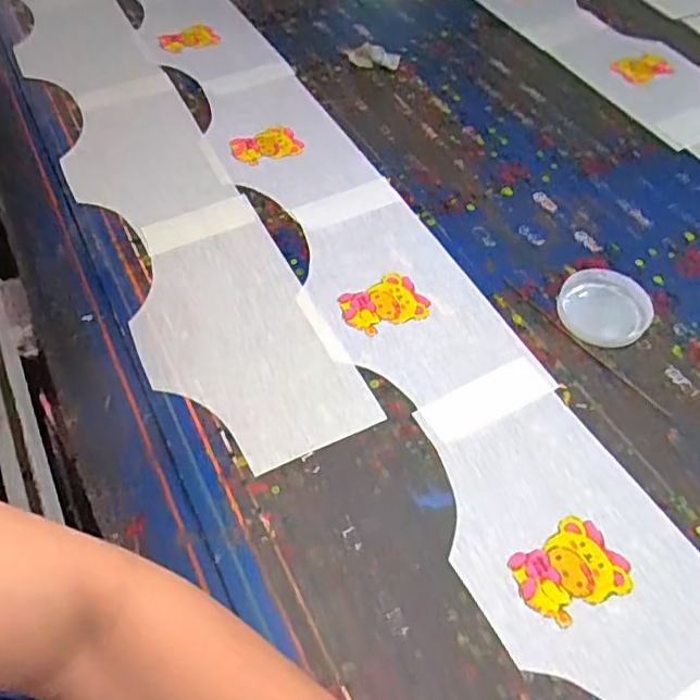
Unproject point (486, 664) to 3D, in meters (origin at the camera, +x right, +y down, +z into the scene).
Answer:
(0.100, 0.232, 0.456)

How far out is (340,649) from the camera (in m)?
0.461

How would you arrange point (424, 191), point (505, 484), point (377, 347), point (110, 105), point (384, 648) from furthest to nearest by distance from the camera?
point (110, 105), point (424, 191), point (377, 347), point (505, 484), point (384, 648)

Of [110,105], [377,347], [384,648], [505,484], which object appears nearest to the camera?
[384,648]

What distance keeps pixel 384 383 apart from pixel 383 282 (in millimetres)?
128

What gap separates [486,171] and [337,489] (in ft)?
1.533

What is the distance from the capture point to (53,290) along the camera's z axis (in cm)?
66.9

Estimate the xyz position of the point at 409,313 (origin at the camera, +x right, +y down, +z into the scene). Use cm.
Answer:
(6.2, -3.8, 64.8)

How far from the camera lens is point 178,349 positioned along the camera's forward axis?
623mm

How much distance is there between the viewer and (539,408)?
1.906ft

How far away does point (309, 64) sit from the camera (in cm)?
93.4

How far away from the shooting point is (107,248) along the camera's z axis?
0.707 metres

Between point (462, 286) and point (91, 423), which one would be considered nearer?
point (91, 423)

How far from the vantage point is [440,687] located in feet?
1.471

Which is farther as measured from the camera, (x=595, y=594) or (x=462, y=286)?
(x=462, y=286)

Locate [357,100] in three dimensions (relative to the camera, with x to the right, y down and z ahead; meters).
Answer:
(0.010, -0.356, 0.883)

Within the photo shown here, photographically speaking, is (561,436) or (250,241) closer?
(561,436)

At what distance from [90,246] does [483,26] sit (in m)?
0.716

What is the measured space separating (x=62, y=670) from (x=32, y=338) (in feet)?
1.426

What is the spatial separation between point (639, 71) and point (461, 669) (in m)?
0.855

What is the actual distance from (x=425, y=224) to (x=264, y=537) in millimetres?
404

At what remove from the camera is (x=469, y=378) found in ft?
1.994

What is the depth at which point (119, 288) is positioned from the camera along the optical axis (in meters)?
0.665
